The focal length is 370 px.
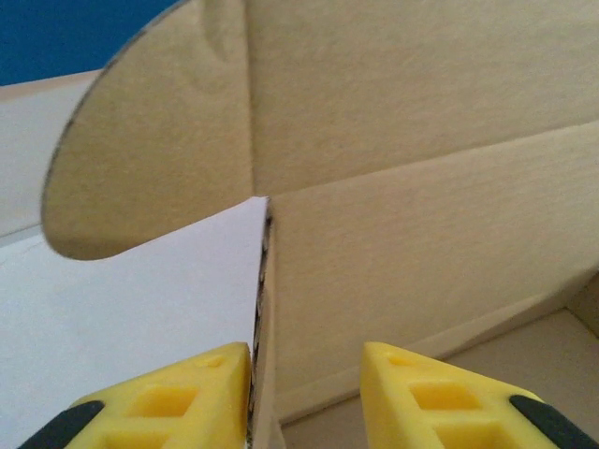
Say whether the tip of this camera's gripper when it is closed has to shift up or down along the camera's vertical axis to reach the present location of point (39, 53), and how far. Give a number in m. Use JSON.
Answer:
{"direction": "up", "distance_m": 0.178}

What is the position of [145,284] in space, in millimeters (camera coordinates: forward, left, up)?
(324, 136, -54)

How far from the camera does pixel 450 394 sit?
71mm

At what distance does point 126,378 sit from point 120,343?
0.099ft

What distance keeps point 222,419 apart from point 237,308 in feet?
0.829

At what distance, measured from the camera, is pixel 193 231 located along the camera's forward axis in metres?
0.375

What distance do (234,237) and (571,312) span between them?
316 millimetres

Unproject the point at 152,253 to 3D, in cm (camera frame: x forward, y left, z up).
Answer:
(35.0, 14.1, -2.9)

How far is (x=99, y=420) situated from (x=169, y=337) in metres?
0.248

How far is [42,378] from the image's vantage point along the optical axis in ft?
0.854

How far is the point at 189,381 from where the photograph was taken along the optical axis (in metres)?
0.072

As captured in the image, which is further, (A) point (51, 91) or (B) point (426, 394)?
(A) point (51, 91)

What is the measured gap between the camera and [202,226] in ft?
1.246

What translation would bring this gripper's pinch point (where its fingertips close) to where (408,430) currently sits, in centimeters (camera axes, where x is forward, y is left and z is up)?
(-3.7, -1.5, 0.3)

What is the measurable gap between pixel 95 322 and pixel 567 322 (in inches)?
15.63

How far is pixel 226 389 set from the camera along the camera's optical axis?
7.0cm

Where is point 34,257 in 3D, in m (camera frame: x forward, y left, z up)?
(0.337, 0.246, -0.031)

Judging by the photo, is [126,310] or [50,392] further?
[126,310]

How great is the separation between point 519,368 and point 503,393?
0.896 feet

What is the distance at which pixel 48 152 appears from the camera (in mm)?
353

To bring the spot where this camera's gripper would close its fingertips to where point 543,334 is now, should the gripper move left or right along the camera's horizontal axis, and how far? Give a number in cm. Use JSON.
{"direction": "right", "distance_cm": 20.3}

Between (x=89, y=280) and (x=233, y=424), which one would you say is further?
(x=89, y=280)

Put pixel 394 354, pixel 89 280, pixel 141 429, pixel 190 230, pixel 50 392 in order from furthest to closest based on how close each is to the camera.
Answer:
1. pixel 190 230
2. pixel 89 280
3. pixel 50 392
4. pixel 394 354
5. pixel 141 429

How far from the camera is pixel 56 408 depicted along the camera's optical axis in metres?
0.247

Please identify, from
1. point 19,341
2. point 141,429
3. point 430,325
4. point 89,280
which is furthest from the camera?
point 89,280

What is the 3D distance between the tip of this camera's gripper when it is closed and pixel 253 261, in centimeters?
26.2

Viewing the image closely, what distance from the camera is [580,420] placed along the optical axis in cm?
25.5
